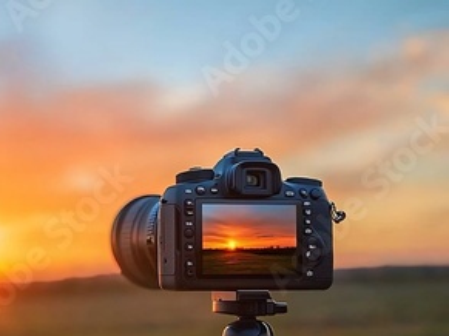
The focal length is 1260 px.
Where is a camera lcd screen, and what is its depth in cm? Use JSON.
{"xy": [249, 239], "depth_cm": 98.9}
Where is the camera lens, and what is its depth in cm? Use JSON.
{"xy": [138, 241], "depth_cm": 109.2}
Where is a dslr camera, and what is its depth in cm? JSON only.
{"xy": [229, 231], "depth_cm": 99.1}
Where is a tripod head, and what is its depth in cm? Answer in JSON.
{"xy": [247, 322], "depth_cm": 104.5}
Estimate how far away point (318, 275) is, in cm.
101.0
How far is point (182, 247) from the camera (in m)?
0.99
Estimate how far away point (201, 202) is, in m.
0.99
